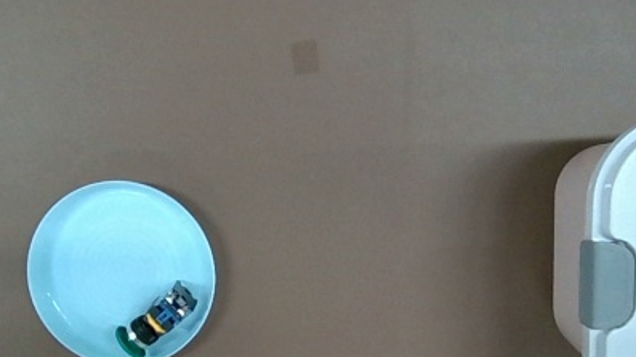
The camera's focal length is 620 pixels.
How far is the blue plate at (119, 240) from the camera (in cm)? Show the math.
Physical size: about 18.5 cm
Edge pixels: (28, 274), (215, 274)
Apparent size = 215 - 28 = 187 px
Depth = focal length * physical size / apparent size = 620 * 18.5 / 187 = 61.3 cm
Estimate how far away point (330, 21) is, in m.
0.572
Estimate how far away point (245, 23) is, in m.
0.576
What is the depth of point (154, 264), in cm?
61.4
